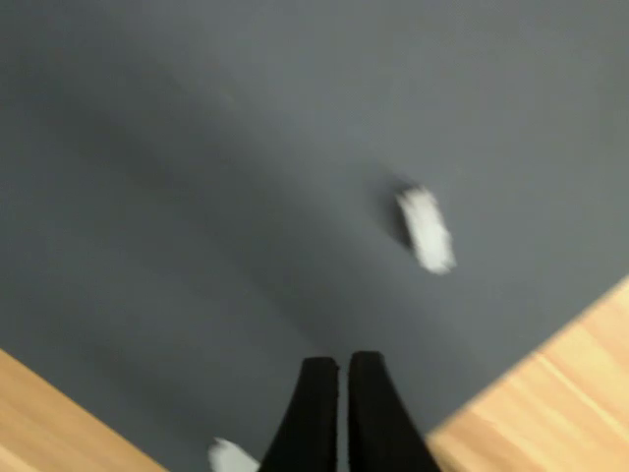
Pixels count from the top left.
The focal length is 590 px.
The point at x=545, y=305: how much farther than the point at x=321, y=429 (millimeters)? -> about 115 millimeters
Taking depth into account, what's the distance between the point at x=545, y=305 and the point at x=512, y=36 (millimeters)? -> about 108 millimeters
Between the point at x=506, y=105 and the point at x=581, y=377, which is further from where the shot was taken? -> the point at x=581, y=377
Next, the distance between the point at x=541, y=56 and the point at x=581, y=377. Answer in millimeters. -> about 136 millimeters
